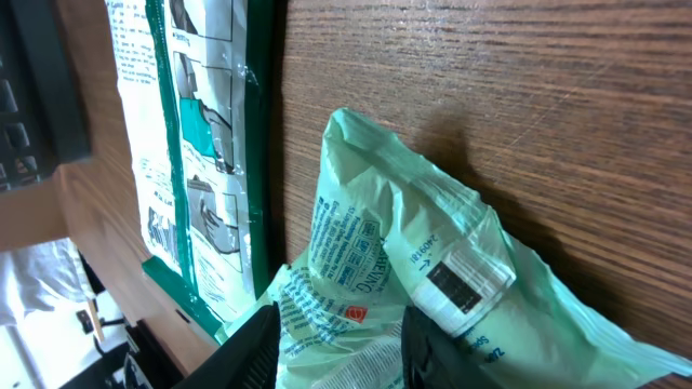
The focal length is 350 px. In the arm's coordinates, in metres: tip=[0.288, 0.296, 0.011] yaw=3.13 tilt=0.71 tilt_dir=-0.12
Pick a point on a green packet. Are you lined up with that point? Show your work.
Green packet: pixel (412, 246)
Going straight down, the gripper lands at: (348, 317)
Error right in the picture ~ 0.017 m
Error up in the picture ~ 0.028 m
Picture right, in the arm's axes = (cos(yaw), sin(yaw)) = (cos(3.13), sin(3.13)) = (-1.000, 0.012)
Picture up, in the arm's axes = (-sin(yaw), cos(yaw)) = (-0.012, -1.000)
Move = error right * picture right + error up * picture up = 0.017 * (-1.000, 0.012) + 0.028 * (-0.012, -1.000) = (-0.017, -0.028) m
New position = tip + move = (0.288, 0.296) + (-0.017, -0.028) = (0.271, 0.268) m
Length of the move = sqrt((-0.017)**2 + (-0.028)**2) = 0.033 m
Lined up (within 0.02 m)? 0.033 >= 0.02, so no
